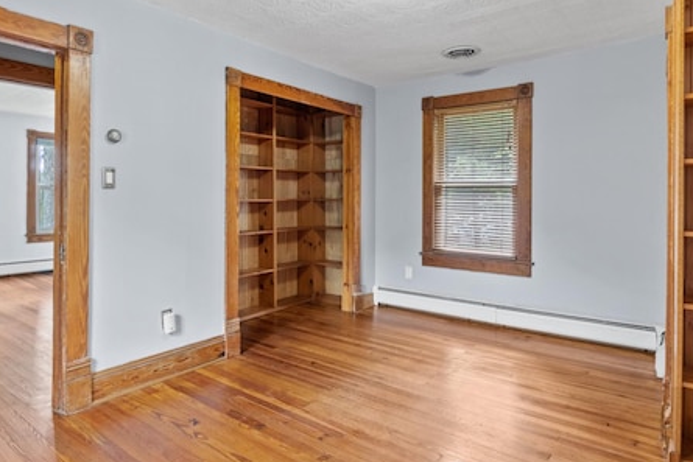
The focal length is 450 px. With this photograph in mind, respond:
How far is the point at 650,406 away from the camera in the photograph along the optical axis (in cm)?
268

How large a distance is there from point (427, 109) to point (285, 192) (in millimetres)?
1833

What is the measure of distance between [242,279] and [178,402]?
6.68 feet

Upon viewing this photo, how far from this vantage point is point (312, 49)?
366 centimetres

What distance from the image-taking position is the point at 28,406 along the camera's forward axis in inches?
105

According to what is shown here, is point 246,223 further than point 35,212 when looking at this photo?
No

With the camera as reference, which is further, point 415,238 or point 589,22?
point 415,238

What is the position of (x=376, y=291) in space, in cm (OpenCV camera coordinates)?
(33, 67, 507)

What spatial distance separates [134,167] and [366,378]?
6.72ft

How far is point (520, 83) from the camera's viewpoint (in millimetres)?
4033

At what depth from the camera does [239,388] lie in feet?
9.64

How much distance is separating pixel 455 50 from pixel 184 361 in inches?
126

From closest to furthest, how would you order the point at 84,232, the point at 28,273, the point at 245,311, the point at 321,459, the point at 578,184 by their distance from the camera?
the point at 321,459 → the point at 84,232 → the point at 578,184 → the point at 245,311 → the point at 28,273

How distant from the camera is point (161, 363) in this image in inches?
119

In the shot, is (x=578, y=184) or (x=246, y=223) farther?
(x=246, y=223)

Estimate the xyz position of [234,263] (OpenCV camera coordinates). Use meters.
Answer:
(-0.86, 0.24, 3.47)

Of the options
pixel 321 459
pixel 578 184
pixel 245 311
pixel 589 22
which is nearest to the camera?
pixel 321 459

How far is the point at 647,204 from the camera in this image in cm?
351

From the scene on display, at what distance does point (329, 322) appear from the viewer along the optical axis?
4.46 meters

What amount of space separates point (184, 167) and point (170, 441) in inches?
66.7

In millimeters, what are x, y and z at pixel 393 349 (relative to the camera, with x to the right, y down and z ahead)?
(375, 949, 3691)

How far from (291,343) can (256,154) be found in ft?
6.86

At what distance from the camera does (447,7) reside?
2821 millimetres
